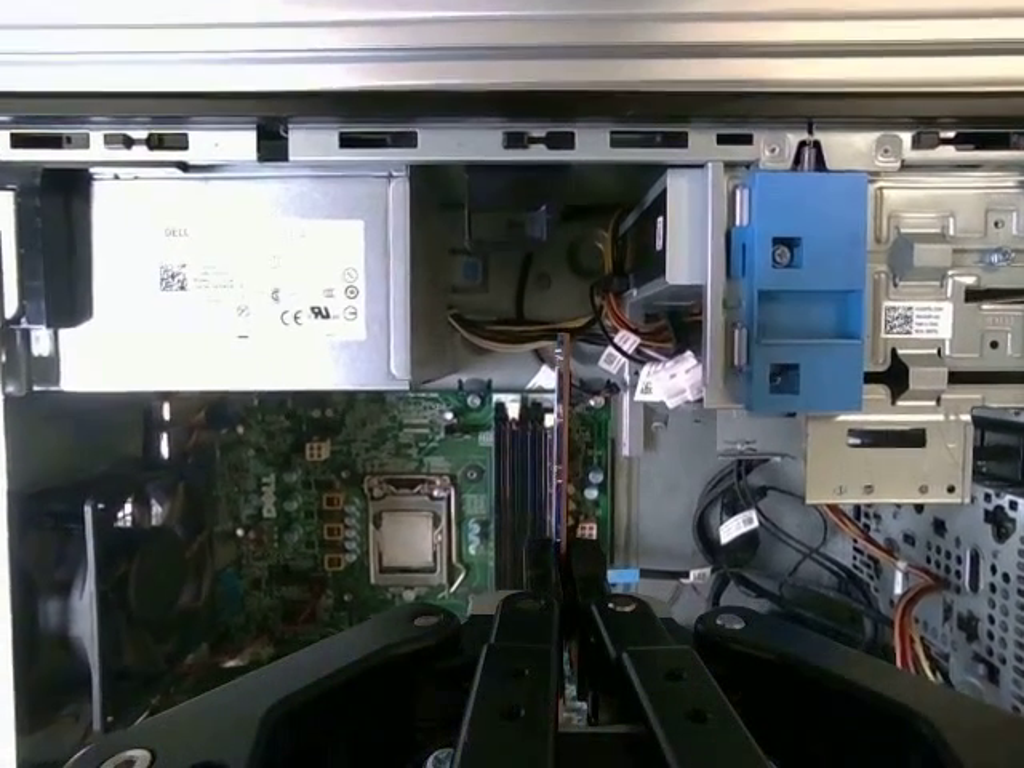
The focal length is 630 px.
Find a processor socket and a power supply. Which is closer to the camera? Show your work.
Processor socket: pixel (408, 536), depth ≈ 37.3 cm
Power supply: pixel (242, 280), depth ≈ 22.7 cm
Compare the depths: 22.7 < 37.3
Closer: power supply
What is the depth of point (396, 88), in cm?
20.8
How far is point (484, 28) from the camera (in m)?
0.20
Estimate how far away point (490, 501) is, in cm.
37.7
